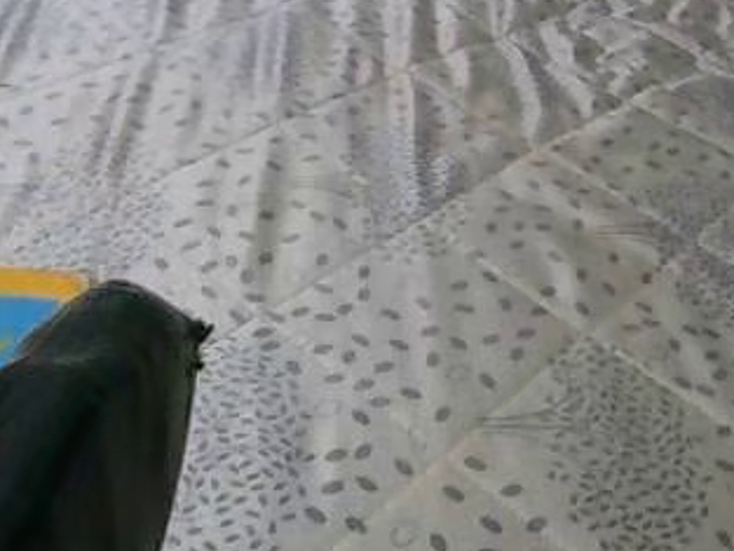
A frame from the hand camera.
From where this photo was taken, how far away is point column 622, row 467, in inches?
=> around 14.0 in
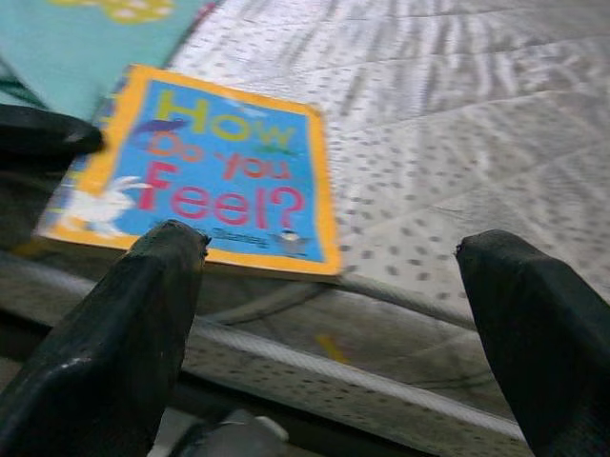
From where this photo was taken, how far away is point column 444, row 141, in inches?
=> around 14.4 in
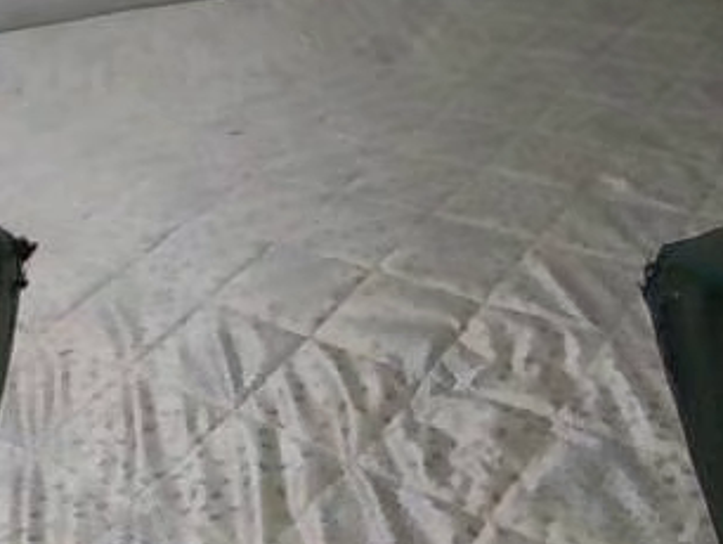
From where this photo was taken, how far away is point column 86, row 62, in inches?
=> around 45.4 in
